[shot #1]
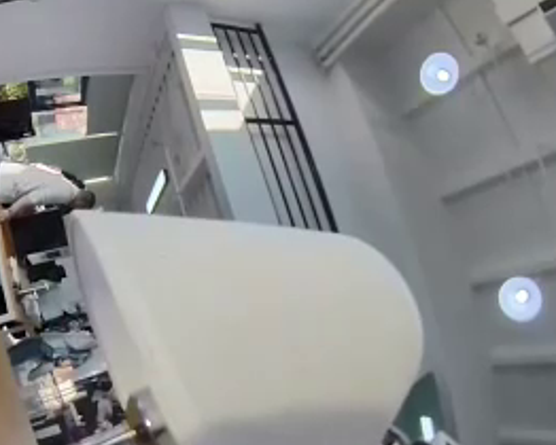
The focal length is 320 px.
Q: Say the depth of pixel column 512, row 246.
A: It's 3.6m away.
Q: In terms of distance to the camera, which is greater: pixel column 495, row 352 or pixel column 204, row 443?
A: That's pixel column 495, row 352.
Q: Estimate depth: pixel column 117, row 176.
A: 5.4m, roughly.
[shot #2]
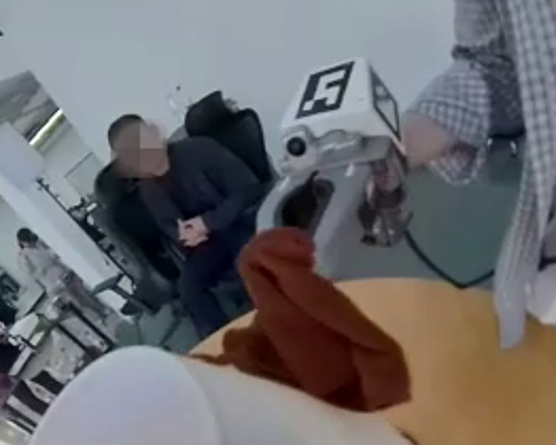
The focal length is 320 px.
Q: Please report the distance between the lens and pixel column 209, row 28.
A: 2.0m or so.
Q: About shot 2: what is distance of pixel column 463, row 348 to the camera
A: Maybe 0.4m.
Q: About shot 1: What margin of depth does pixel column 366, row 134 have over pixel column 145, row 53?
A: Close to 0.6m.
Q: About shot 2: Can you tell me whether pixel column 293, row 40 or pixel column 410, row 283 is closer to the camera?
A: Pixel column 410, row 283 is closer to the camera.
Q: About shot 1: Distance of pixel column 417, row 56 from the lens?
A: Around 4.3m.
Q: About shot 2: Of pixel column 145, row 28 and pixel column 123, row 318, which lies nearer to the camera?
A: Pixel column 145, row 28.
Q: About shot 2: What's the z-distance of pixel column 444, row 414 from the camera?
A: 0.3m or so.
